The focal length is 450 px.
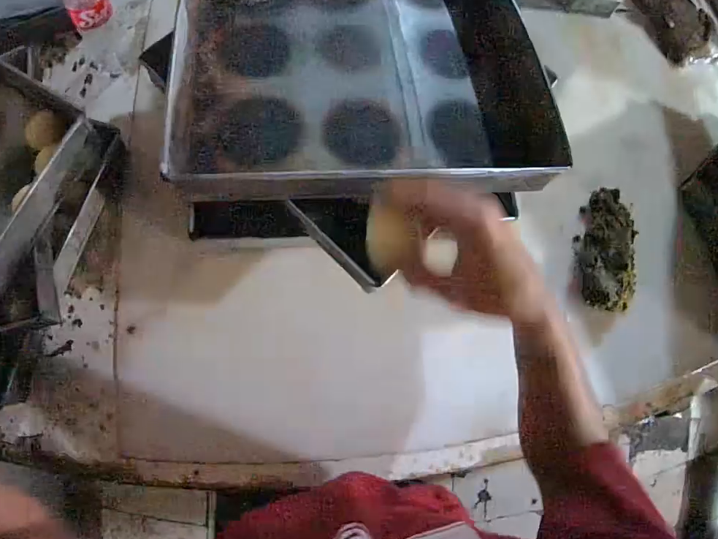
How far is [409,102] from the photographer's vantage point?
0.490 meters

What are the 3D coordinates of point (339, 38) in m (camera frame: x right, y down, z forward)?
(-0.017, -0.284, 0.505)

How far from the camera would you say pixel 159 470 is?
0.476 m

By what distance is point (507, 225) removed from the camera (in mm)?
294

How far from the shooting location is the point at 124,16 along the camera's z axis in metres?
0.615

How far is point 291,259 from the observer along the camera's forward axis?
55.2 centimetres

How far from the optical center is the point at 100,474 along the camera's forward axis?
0.458 meters

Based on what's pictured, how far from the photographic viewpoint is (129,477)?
1.530ft

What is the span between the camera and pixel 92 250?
0.531 meters

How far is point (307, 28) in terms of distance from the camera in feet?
1.656
